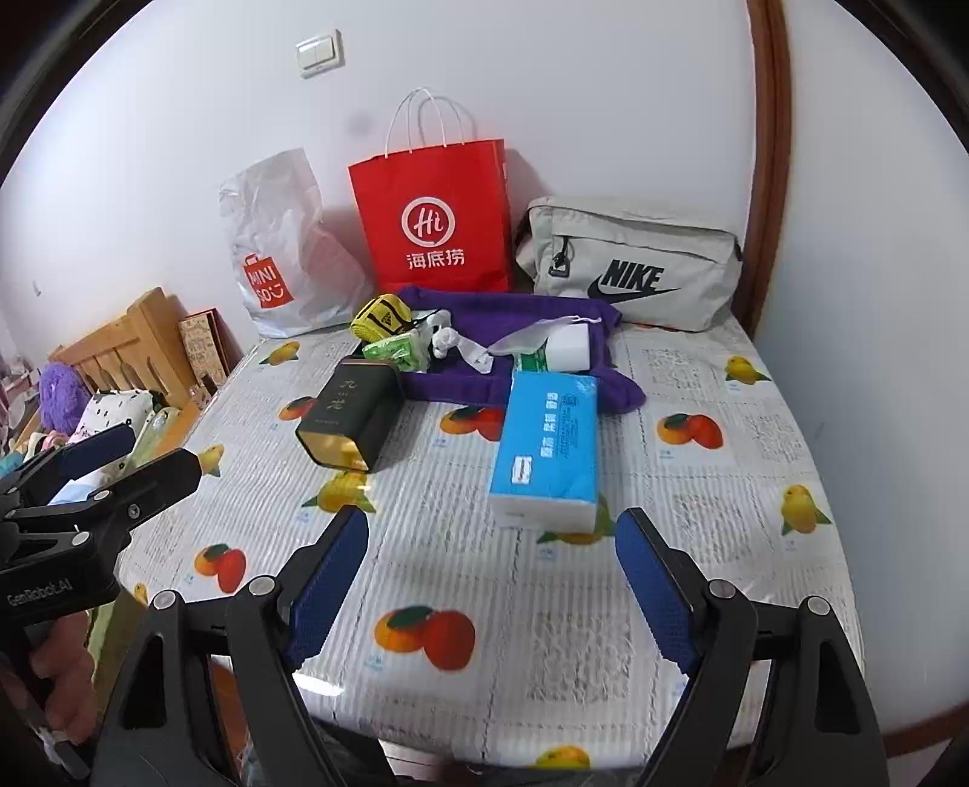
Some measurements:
Q1. Do you know how wide the blue tissue pack is? [cm] Round it.
A1. ~8 cm

Q2. Distance, the dark box seen at <344, 430> to the purple cloth seen at <482, 318>? [cm] Round it.
A2. ~31 cm

Q3. i need the depth for the dark box
[cm] Round it.
A3. ~35 cm

